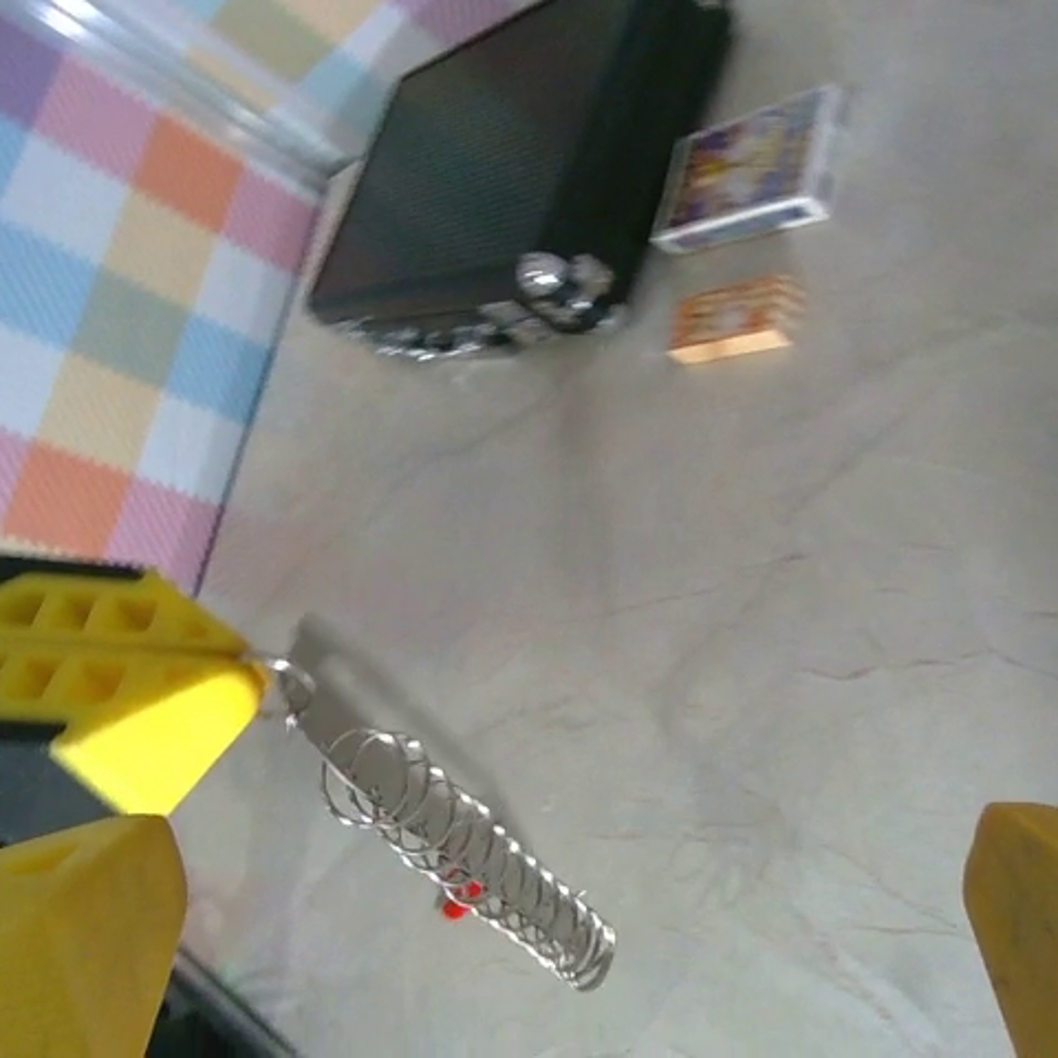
Input: A curtain drawn sideways across the camera's view hides the small tan block at pixel (735, 320) sooner than the metal spring. Was it drawn from the left or right?
Options: left | right
Output: right
Input: Cropping steadily from the left border, which object starts losing pixels first: the metal spring or the small tan block at pixel (735, 320)?
Options: the metal spring | the small tan block
Output: the metal spring
